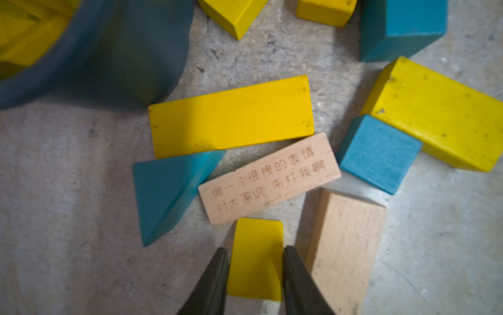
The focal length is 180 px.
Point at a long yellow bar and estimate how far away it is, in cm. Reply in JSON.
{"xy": [262, 113], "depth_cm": 9.4}
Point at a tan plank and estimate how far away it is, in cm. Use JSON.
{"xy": [297, 168], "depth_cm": 9.3}
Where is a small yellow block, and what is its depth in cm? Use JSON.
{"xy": [255, 270], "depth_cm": 8.9}
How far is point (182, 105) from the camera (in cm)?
9.8
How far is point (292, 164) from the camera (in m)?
0.093
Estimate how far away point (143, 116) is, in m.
0.117
